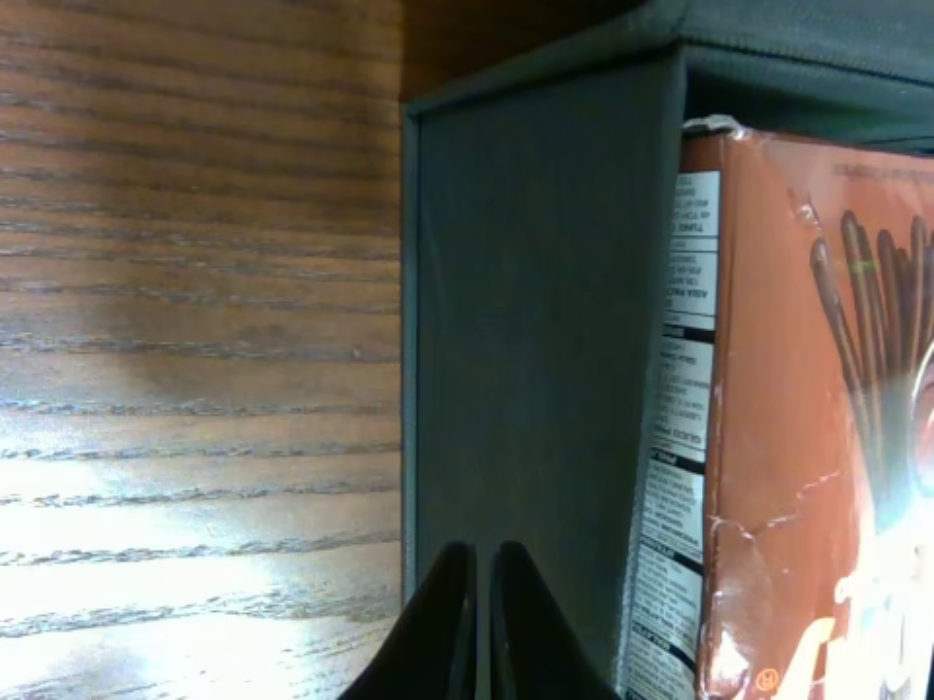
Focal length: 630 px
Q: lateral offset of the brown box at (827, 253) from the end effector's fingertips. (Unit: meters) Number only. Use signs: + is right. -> 0.046
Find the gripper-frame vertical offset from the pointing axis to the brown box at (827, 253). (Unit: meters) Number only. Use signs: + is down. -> -0.048
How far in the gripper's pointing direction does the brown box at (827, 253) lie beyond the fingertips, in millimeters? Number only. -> 7
